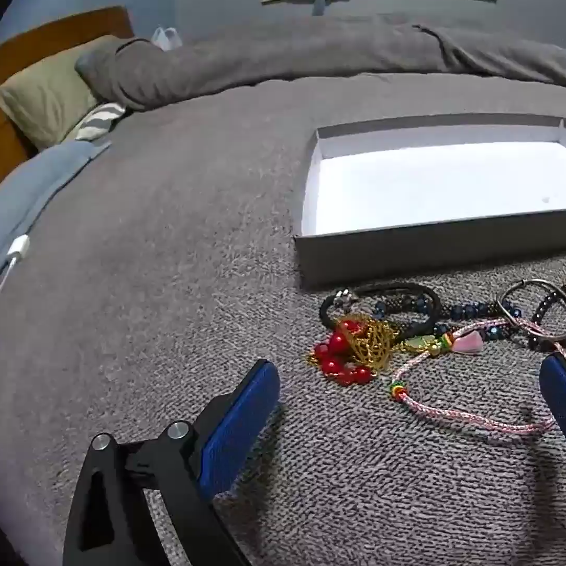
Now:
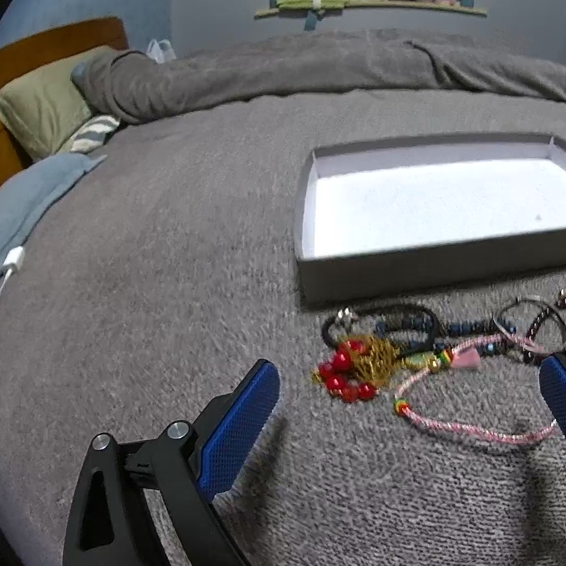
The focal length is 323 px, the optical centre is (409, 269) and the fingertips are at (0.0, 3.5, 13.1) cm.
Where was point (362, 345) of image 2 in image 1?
[359, 326]
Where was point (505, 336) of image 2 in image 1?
[509, 320]
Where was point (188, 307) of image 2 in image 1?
[187, 288]
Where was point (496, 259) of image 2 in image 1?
[501, 239]
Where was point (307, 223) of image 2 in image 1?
[308, 203]
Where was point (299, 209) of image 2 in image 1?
[300, 188]
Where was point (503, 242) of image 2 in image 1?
[509, 222]
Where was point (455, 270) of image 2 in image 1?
[458, 250]
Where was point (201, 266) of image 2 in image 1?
[201, 248]
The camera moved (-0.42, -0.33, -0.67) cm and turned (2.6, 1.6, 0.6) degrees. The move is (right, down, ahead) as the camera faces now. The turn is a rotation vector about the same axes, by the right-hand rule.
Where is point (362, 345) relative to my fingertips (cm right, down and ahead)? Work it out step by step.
Match in image 1: (359, 326)
Lens distortion: small
With the camera's turn undone = (359, 326) rotated by (-2.6, -1.6, -0.6) degrees = (350, 342)
Disparity in x = 350 − 362 = -12 px
Pixels from centre = 350 − 409 = -59 px
Depth = (focal length × move right − pixels from centre × move ahead) ÷ disparity = (323 × (-0.42) − (-59) × (-0.67)) ÷ (-12) = (-135.66 − 39.53) ÷ (-12) = -175.19 ÷ (-12) = 14.6 cm
Right of the camera = (x − centre x) × depth ÷ focal length = (362 − 409) × 14.6 ÷ 323 = -2.1 cm
Down from the camera = (y − centre y) × depth ÷ focal length = (345 − 269) × 14.6 ÷ 323 = 3.4 cm
Offset = (right, down, depth) − fingertips = (-2.1, 3.4, 14.6) − (0.0, 3.5, 13.1) = (-2.1, -0.1, 1.5) cm
Would closing now pinch that exact spot? no
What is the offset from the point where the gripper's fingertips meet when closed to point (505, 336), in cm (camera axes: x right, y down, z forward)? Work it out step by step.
Match in image 1: (509, 320)
Lens distortion: small
With the camera's turn undone = (509, 320) rotated by (-2.6, -1.6, -0.6) degrees = (501, 334)
Disparity in x = 501 − 505 = -4 px, too small to triangulate
Estimated depth ≈ 16.6 cm
Right of the camera ≈ 5.1 cm
Down from the camera ≈ 3.6 cm
Offset = (right, down, depth) − fingertips = (5.1, 3.6, 16.6) − (0.0, 3.5, 13.1) = (5.1, 0.1, 3.5) cm
Would closing now pinch that exact spot? no
